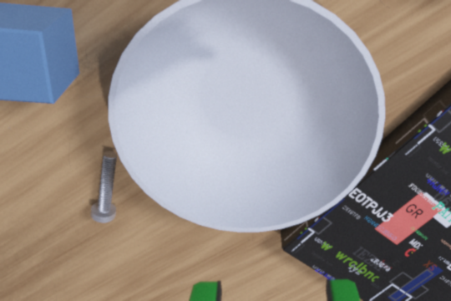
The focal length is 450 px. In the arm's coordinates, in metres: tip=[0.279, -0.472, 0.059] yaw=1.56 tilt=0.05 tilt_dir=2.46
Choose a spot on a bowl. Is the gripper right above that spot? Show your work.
Bowl: at (246, 111)
Spot straight below the gripper: (263, 88)
Gap right in the picture ≈ -0.010 m
Gap up in the picture ≈ -0.014 m
Picture right, in the arm's axes = (cos(yaw), sin(yaw)) = (cos(1.56), sin(1.56)) = (0.011, 1.000)
Picture up, in the arm's axes = (-sin(yaw), cos(yaw)) = (-1.000, 0.011)
Move = gap right × picture right + gap up × picture up = -0.010 × (0.011, 1.000) + (-0.014) × (-1.000, 0.011) = (0.014, -0.010) m
New position = tip + move = (0.279, -0.472) + (0.014, -0.010) = (0.293, -0.482) m
Distance to move = √(0.014² + (-0.010)²) = 0.017 m
Lined up (within 0.02 m)? 0.017 < 0.02, so yes
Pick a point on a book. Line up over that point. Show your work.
Book: at (441, 189)
Spot straight below the gripper: (263, 88)
Gap right in the picture ≈ 0.107 m
Gap up in the picture ≈ -0.063 m
Picture right, in the arm's axes = (cos(yaw), sin(yaw)) = (cos(1.56), sin(1.56)) = (0.011, 1.000)
Picture up, in the arm's axes = (-sin(yaw), cos(yaw)) = (-1.000, 0.011)
Move = gap right × picture right + gap up × picture up = 0.107 × (0.011, 1.000) + (-0.063) × (-1.000, 0.011) = (0.064, 0.106) m
New position = tip + move = (0.279, -0.472) + (0.064, 0.106) = (0.343, -0.366) m
Distance to move = √(0.064² + 0.106²) = 0.124 m
Already lined up (within 0.02 m)? 0.124 ≥ 0.02, so no
